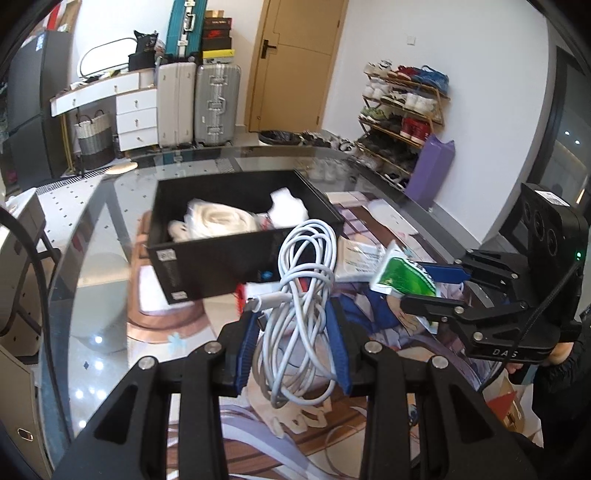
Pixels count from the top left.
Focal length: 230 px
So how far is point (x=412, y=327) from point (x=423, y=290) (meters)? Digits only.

0.071

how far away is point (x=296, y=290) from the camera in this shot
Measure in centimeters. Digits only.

11.7

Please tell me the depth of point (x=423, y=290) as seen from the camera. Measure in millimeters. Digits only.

170

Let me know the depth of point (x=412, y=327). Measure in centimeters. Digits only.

21.4

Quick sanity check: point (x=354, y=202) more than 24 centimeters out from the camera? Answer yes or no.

Yes

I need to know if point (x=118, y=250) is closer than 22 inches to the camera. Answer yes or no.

Yes

